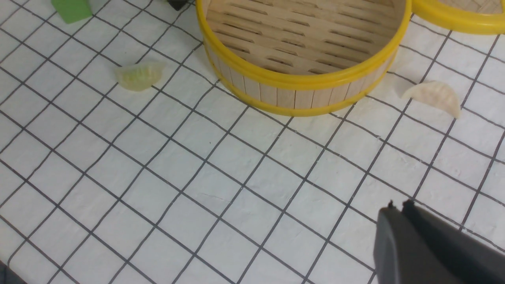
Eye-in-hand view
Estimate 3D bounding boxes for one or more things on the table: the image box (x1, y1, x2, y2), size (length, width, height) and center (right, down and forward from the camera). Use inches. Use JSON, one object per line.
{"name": "white dumpling", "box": [402, 81, 461, 119], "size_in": [2.2, 0.8, 1.0], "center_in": [7.4, -1.8, 14.6]}
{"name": "pale green dumpling", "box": [114, 62, 165, 92], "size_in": [2.1, 1.2, 0.8], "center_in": [-5.0, -3.1, 16.3]}

